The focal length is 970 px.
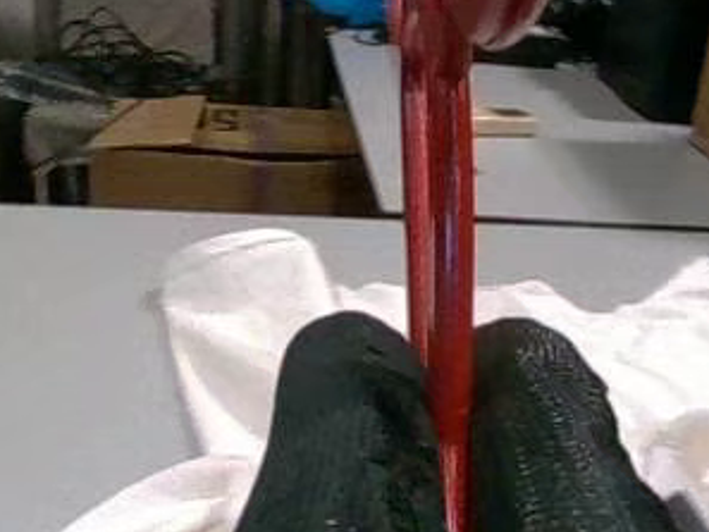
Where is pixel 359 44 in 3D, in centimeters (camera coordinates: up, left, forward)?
(29.8, -0.7, 130.6)

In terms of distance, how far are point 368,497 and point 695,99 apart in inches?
41.01

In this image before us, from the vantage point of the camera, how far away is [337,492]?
65mm

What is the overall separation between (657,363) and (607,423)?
0.480 metres

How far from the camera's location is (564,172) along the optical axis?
2.832 ft

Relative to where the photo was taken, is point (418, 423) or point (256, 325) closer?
point (418, 423)

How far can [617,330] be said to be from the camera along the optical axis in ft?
1.848

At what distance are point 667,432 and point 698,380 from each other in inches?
2.90

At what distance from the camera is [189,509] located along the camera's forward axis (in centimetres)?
33.7

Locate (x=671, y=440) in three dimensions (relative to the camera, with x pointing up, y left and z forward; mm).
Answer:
(-81, -148, 447)

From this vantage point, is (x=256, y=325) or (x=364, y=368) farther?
(x=256, y=325)

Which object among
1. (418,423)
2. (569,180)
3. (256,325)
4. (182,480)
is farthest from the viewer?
(569,180)

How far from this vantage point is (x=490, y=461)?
0.072 meters

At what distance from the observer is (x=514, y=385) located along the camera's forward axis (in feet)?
0.253

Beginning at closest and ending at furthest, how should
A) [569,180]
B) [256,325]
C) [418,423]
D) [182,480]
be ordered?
[418,423]
[182,480]
[256,325]
[569,180]

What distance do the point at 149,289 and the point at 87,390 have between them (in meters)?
0.115

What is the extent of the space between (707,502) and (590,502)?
347 millimetres

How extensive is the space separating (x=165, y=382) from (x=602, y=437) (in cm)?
40.9

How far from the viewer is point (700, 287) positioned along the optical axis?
63.9cm

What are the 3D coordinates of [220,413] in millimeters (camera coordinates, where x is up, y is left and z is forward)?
(-67, 60, 434)

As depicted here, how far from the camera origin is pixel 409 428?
2.83 inches

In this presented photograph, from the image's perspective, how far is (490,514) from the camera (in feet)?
0.221
